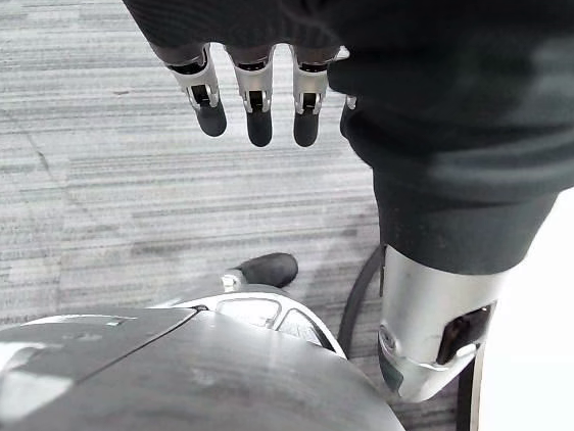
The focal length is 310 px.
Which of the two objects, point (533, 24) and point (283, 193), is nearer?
point (533, 24)

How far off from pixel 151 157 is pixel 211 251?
0.715 ft

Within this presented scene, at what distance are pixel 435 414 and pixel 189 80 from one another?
0.651 meters

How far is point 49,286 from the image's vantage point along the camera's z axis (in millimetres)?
536

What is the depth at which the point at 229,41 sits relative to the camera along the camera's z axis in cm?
9.2

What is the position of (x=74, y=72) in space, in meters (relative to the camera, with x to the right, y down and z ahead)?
(-0.425, -0.286, 0.623)

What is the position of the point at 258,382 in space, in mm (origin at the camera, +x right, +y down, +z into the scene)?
(-10, 62, 114)

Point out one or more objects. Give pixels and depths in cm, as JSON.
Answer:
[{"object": "grey floor", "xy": [78, 168], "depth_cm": 58.3}]

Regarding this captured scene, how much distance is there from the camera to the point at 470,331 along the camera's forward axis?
0.086 metres

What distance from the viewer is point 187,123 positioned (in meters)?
0.622

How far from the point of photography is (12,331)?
0.592 ft

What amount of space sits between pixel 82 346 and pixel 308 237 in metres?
0.467

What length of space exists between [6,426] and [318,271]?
0.513 metres

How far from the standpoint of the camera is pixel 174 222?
0.576 meters

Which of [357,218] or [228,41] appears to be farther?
[357,218]

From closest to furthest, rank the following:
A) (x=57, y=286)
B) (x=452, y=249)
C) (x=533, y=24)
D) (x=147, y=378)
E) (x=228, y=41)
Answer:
(x=533, y=24) → (x=452, y=249) → (x=228, y=41) → (x=147, y=378) → (x=57, y=286)

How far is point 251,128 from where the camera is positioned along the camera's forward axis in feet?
0.655

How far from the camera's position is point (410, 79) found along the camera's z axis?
5.2 cm
